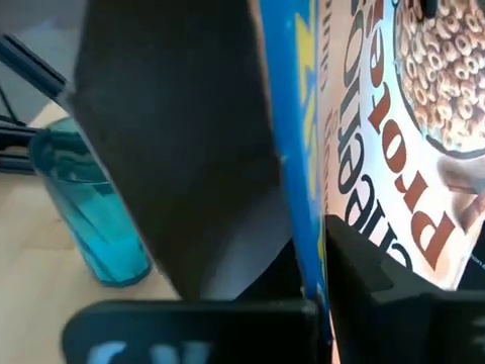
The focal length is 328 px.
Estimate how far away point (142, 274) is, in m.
0.338
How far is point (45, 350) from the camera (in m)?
0.279
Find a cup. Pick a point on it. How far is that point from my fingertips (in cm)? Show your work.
Where the fingertips would meet: at (315, 236), depth ≈ 10.9 cm
Cup: at (92, 218), depth ≈ 26.4 cm
Ahead = object depth - fingertip depth = 26.4 - 10.9 = 15.5 cm
Right of the fingertips ≈ -16.5 cm
Down from the fingertips ≈ 1.2 cm
Straight-line distance = √(ahead² + right² + down²) = √(15.5² + (-16.5)² + 1.2²) = 22.7 cm
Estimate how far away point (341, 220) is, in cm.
10.2
